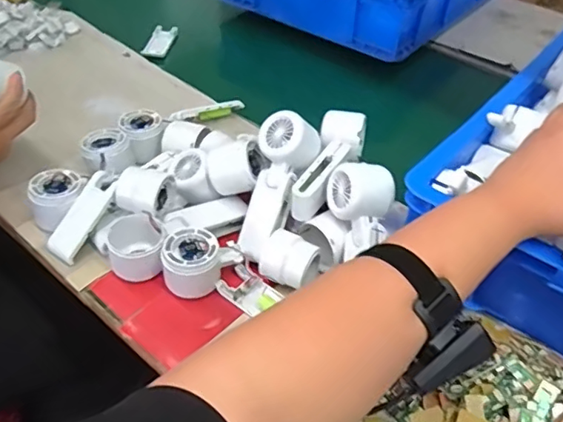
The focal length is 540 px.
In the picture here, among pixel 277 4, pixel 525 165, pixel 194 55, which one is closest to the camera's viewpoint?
pixel 525 165

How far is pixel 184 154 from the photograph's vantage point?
25.43 inches

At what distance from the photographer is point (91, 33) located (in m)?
0.976

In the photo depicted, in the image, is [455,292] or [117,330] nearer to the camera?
[455,292]

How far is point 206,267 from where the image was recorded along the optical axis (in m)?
0.541

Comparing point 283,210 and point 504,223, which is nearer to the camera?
point 504,223

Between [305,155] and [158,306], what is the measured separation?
0.222 m

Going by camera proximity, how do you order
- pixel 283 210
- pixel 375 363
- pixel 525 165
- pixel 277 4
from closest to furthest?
pixel 375 363 → pixel 525 165 → pixel 283 210 → pixel 277 4

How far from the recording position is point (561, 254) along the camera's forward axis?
445 millimetres

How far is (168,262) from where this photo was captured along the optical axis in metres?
0.533

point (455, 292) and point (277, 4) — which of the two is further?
point (277, 4)

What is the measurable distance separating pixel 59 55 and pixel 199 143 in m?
0.436

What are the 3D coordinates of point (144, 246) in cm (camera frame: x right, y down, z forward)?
(-14.9, 3.8, 59.1)

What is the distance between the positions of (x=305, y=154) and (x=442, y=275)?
244mm

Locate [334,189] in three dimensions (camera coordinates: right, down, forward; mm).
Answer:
(55, -22, 558)

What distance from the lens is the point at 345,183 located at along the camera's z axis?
54.0 centimetres

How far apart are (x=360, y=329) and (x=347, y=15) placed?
0.695 m

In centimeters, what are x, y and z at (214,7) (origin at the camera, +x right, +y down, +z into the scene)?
(-22.3, -67.5, 179.9)

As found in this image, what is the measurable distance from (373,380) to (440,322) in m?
0.069

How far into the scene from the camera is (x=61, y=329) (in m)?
0.848

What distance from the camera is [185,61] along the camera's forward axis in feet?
6.357

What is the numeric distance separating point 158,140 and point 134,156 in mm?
39

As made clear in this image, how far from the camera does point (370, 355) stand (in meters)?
0.353
